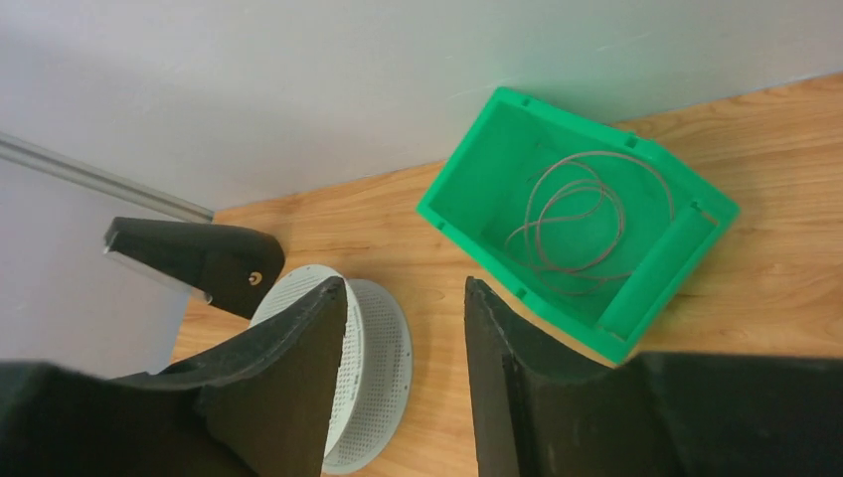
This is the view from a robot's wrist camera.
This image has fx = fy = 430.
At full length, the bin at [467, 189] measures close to 18 centimeters.
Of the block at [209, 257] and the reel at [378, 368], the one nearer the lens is the reel.
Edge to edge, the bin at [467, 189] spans 12 centimeters.
